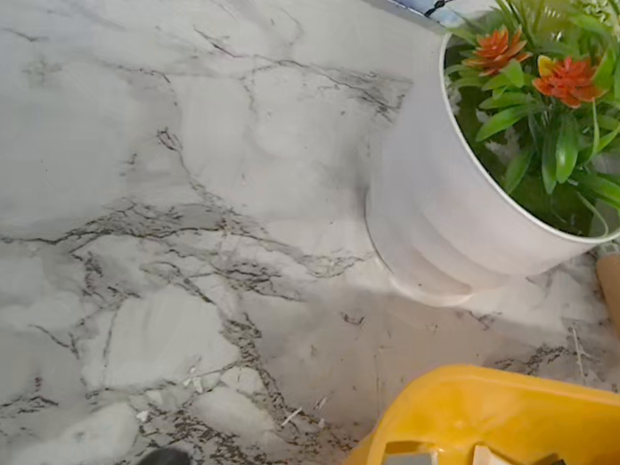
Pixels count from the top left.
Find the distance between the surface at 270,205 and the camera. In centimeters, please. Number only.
34.2
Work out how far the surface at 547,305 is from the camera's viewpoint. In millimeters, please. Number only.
386
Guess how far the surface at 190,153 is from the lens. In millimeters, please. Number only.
338
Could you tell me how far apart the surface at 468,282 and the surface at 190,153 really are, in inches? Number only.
6.2
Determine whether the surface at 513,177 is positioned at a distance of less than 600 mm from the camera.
Yep.
